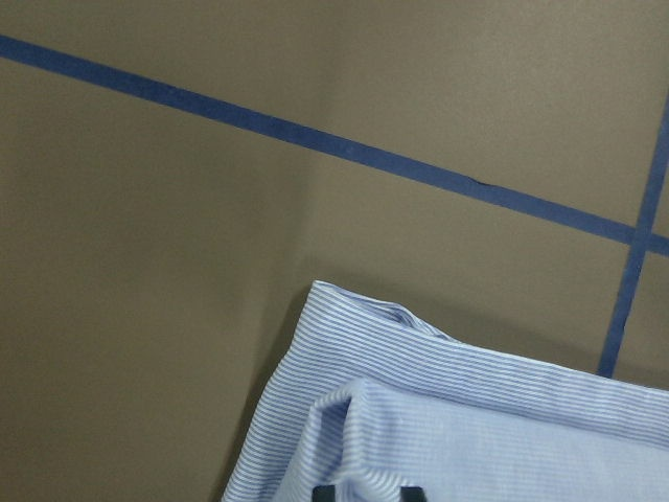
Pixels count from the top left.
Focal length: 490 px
Point to any blue tape lines, then give the depth in cm. Don't guess: give 'NOT_FOUND' if it isn't shown.

(315,140), 24.1 centimeters

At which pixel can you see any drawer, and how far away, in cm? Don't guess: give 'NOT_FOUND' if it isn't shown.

NOT_FOUND

